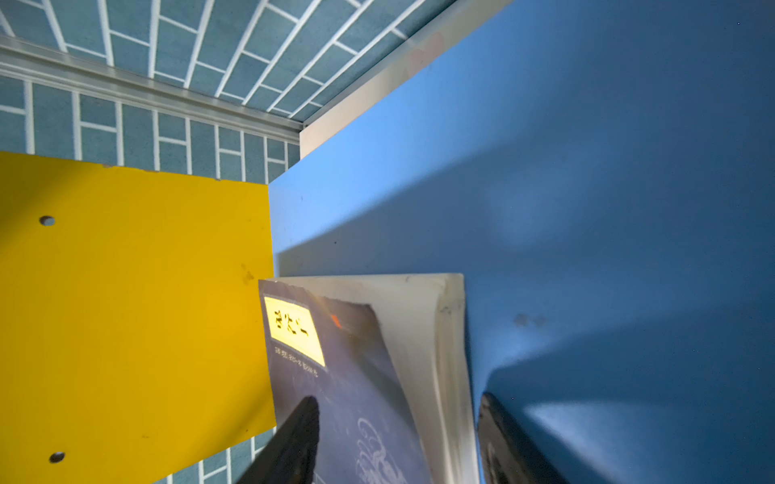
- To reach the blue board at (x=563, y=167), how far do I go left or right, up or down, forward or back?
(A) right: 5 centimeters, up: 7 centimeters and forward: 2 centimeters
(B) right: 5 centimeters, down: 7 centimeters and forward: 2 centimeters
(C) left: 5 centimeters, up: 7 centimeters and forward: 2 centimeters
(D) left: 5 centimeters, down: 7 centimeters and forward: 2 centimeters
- (A) right: 5 centimeters, up: 7 centimeters and forward: 2 centimeters
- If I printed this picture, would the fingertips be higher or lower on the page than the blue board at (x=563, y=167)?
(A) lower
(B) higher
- (A) lower
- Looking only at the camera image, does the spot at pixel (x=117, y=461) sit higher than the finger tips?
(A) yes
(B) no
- (B) no
